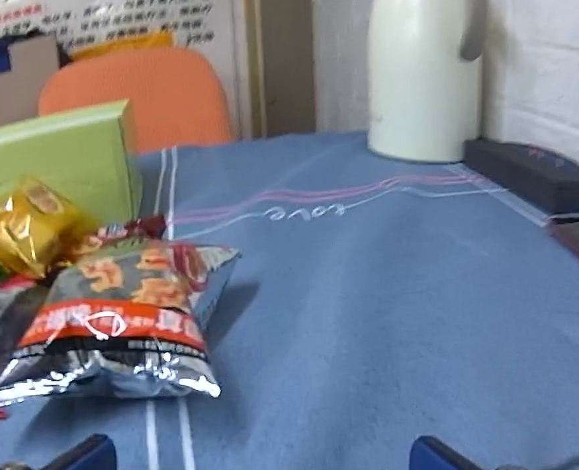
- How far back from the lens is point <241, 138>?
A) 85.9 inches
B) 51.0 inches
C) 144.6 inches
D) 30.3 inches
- B)
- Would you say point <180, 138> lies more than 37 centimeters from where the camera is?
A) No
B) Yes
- B)
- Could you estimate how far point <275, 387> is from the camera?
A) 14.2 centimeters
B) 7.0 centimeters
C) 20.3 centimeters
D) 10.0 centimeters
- C)
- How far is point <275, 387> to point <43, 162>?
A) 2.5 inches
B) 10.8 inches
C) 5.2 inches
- B)
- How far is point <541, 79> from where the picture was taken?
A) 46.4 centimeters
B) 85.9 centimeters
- A)
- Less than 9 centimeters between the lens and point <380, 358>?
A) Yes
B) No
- B)
